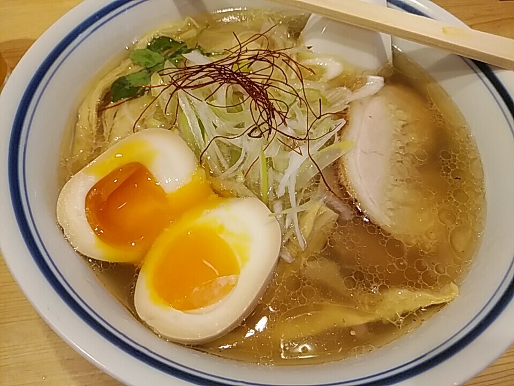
[request] is the egg white at x=249, y=284 more distant from the lens than the chashu pork slice
(Y/N)
[reply] N
[request] is the marinated egg at x=130, y=196 more distant from the lens than the spot at pixel x=414, y=133
(Y/N)
[reply] N
[request] i need the depth for the spot at pixel x=76, y=191
[cm] No need to be exact.
[reply] 26
[request] The marinated egg at x=130, y=196 is how far from the egg white at x=249, y=284, in cm? No need to be exact.
[reply] 5
[request] Where along the depth axis is the spot at pixel x=305, y=134, counting from the camera, in cm? No need to be exact.
[reply] 29
[request] Please compute the straight-line distance between the spot at pixel x=305, y=134 and the chashu pork slice at x=391, y=162. [cm] No need to be exact.
[reply] 4
[request] Please tell me the depth of the spot at pixel x=433, y=294 as seen from the camera. [cm] No need to be exact.
[reply] 27
